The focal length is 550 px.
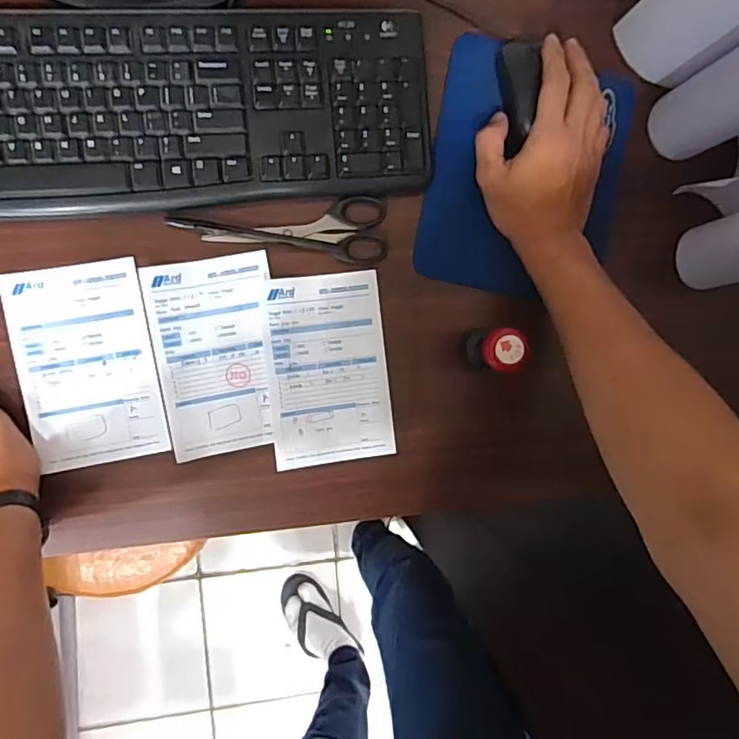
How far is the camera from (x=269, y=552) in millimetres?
1238

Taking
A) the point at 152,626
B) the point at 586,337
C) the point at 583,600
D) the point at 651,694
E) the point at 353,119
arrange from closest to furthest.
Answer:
the point at 586,337 → the point at 353,119 → the point at 651,694 → the point at 583,600 → the point at 152,626

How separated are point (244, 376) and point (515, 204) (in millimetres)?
270

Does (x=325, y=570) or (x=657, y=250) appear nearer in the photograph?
(x=657, y=250)

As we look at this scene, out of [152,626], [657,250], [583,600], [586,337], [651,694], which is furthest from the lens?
[152,626]

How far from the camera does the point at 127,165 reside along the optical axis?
434 mm

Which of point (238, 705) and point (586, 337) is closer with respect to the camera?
point (586, 337)

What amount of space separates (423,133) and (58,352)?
355 millimetres

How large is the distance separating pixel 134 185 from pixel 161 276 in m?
0.073

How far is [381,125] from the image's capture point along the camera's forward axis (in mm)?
457

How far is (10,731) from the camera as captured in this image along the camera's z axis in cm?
26.6

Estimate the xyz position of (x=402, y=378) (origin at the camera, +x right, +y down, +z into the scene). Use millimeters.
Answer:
(30, 8, 490)

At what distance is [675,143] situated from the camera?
0.507 meters

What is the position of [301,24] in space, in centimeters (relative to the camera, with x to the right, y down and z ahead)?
(-5.5, -28.0, 44.6)

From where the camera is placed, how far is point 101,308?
45.5 cm

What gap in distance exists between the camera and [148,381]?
458 millimetres

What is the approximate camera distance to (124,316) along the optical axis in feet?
1.504

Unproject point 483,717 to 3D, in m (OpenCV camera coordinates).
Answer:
(0.123, 0.375, 0.592)

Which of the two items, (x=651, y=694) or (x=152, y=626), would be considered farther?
(x=152, y=626)

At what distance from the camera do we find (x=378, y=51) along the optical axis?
0.457 meters

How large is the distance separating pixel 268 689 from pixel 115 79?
4.183ft

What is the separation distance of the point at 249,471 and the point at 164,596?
939mm

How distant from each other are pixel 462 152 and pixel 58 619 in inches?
49.23
